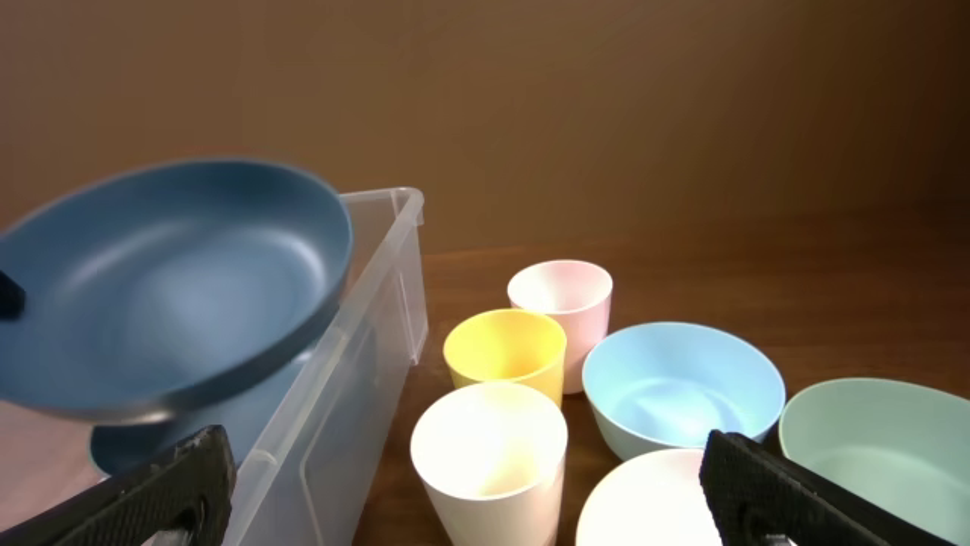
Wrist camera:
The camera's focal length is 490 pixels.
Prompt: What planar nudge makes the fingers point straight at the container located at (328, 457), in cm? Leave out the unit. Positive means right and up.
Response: (-7.5, -11.0)

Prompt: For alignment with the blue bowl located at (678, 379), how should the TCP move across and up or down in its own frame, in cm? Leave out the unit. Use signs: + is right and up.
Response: (14.5, -15.3)

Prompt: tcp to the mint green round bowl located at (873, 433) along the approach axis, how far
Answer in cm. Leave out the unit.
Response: 15.3

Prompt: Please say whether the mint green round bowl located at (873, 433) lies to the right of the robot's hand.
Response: Yes.

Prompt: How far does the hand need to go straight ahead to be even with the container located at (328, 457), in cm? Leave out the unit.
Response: 10.6

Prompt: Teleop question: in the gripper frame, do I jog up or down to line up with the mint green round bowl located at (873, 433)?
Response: down

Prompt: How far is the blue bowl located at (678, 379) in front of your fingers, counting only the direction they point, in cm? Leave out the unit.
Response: 22.6

